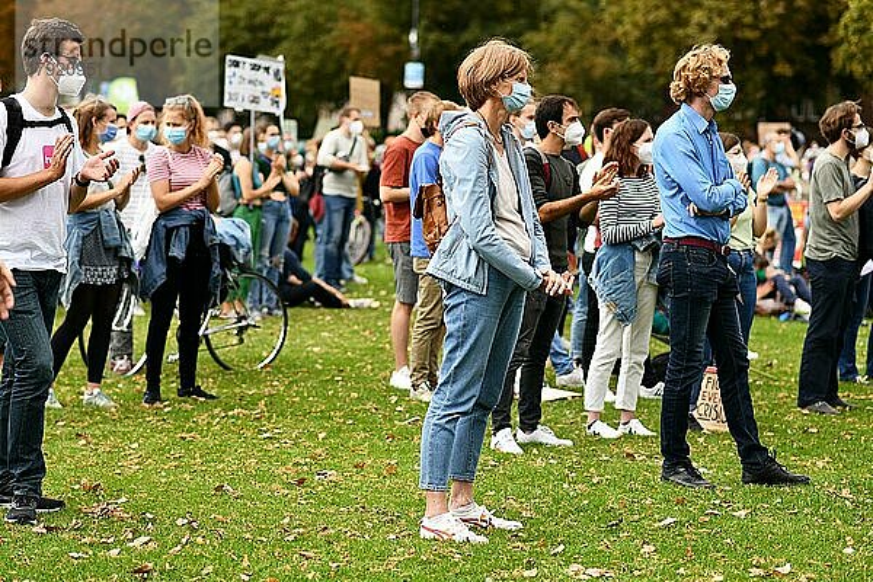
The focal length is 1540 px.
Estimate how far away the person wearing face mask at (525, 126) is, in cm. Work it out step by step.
Opposite edges: (529, 100), (527, 145)
True size ≈ 29.9 cm
Size in pixels = √((529 − 527)² + (145 − 100)²) = 45 px
Distance = focal length × true size ÷ size in pixels = 1540 × 29.9 ÷ 45 = 1023.2 cm
